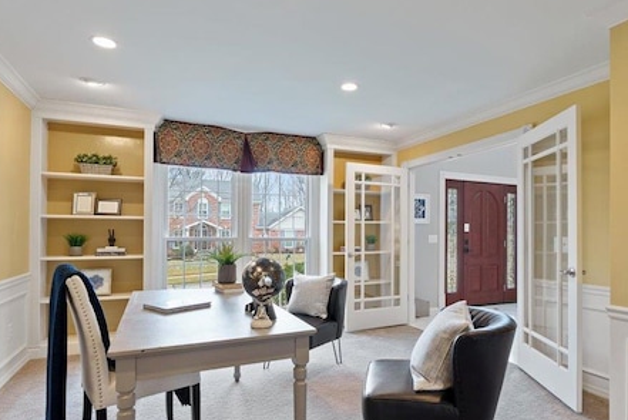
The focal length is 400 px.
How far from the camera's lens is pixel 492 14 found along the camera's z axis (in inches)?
86.8

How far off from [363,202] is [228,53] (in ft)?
8.53

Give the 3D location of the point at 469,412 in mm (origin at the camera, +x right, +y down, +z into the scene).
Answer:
(708, 920, 1708)

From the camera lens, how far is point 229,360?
1.69 meters

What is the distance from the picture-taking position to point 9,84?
3317mm

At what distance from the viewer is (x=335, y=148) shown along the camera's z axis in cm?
497

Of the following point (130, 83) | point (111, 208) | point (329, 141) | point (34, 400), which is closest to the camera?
point (34, 400)

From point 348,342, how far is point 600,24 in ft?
11.4

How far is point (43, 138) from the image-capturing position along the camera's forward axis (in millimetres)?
3988

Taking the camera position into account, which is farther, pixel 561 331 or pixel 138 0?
pixel 561 331

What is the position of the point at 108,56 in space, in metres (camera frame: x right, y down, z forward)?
(-1.39, -1.04, 2.92)

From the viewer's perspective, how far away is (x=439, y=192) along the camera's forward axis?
601 cm

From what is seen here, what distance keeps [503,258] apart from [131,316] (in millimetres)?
6114

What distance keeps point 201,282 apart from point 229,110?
1.98m

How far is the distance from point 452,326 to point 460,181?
16.0 feet

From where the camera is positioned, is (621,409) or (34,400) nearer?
(621,409)

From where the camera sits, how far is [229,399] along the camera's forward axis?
2828 mm

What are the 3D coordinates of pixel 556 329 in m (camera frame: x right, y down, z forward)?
(1.79, 0.88, 2.75)

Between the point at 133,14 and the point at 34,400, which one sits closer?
the point at 133,14

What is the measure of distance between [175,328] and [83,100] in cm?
298

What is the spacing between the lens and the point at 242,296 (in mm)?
2709

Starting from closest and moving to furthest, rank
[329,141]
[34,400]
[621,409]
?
[621,409]
[34,400]
[329,141]

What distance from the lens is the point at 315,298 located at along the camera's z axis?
3.43 metres
